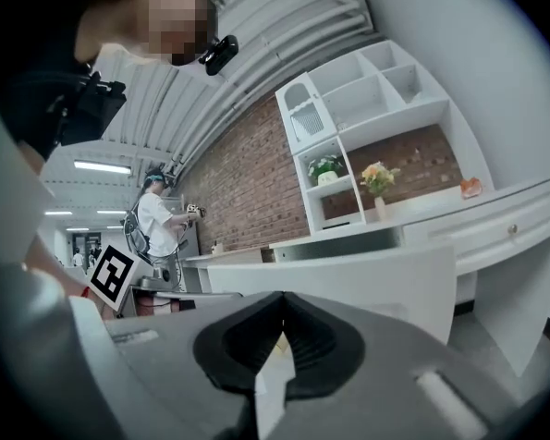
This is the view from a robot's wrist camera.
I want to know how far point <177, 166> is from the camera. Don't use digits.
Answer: Two hundred forty-two centimetres.
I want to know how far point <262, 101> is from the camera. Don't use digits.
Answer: One hundred forty-four centimetres.
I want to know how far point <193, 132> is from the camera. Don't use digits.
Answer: One hundred eighty-four centimetres.
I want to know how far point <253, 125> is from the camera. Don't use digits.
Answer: One hundred fifty centimetres.
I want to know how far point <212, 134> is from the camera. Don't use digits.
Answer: One hundred ninety-five centimetres.
